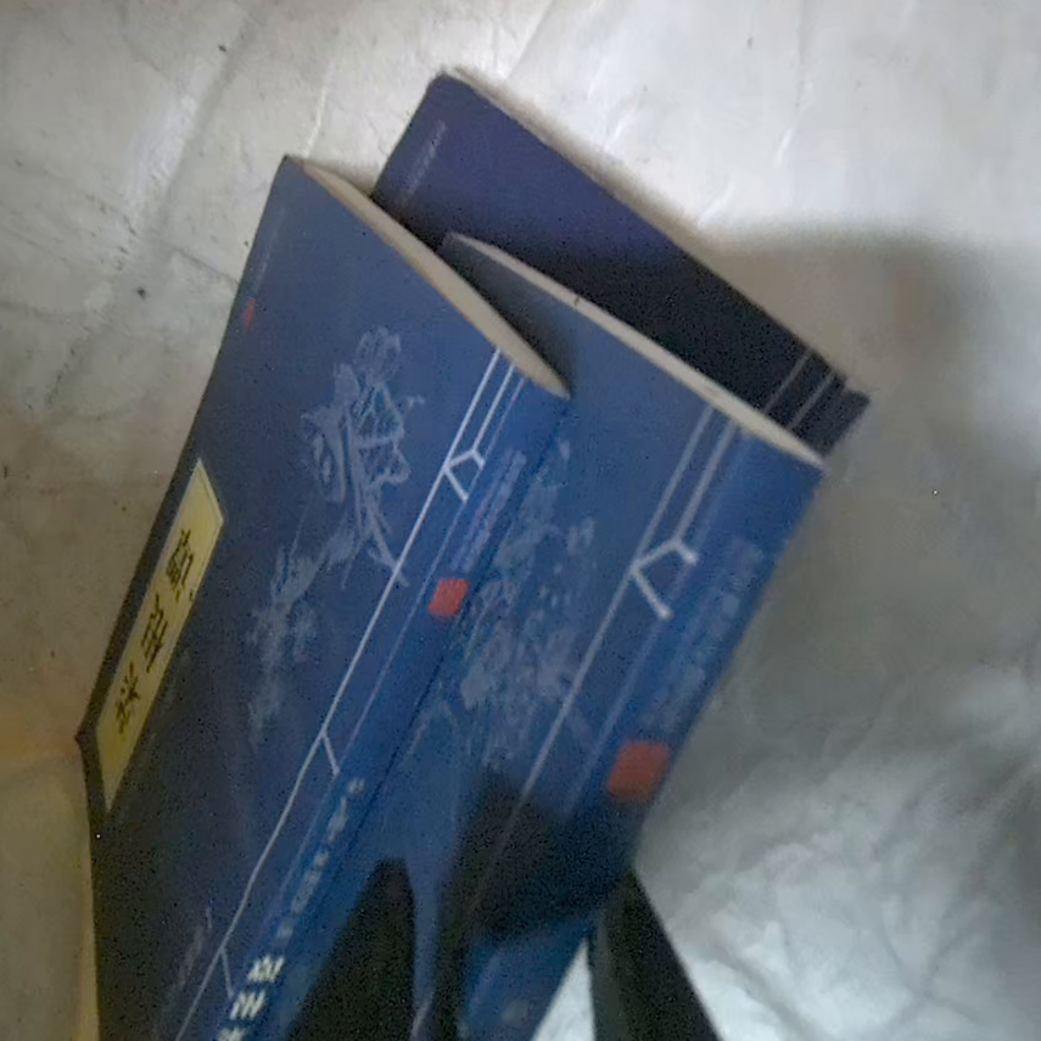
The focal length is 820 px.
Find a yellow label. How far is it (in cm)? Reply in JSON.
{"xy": [177, 578], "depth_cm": 18.3}
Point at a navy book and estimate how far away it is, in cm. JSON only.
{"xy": [476, 178], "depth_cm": 15.6}
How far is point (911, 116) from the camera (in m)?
0.11
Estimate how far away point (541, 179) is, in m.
0.14
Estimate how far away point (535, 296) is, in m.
0.12
